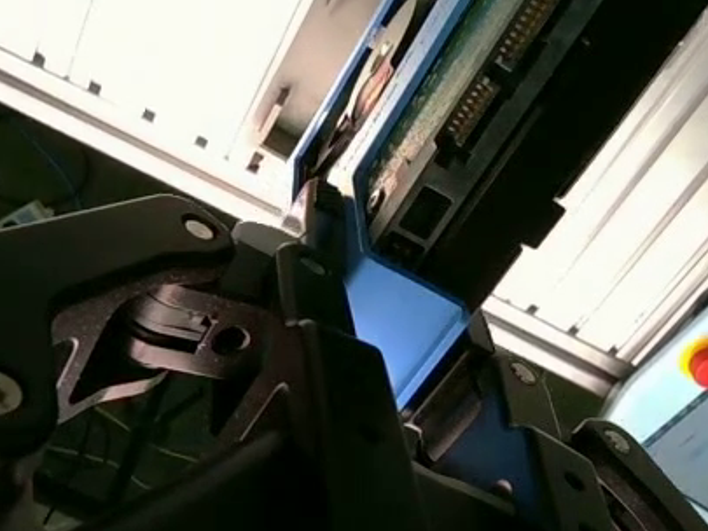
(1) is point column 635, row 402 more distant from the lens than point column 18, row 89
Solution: Yep
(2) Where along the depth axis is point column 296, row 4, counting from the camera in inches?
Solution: 17.6
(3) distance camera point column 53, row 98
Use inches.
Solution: 18.8
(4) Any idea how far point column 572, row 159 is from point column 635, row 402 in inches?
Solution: 18.7
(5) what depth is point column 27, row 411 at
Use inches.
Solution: 2.6
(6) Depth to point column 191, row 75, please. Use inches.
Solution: 18.4
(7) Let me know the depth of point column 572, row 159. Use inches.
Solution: 4.8
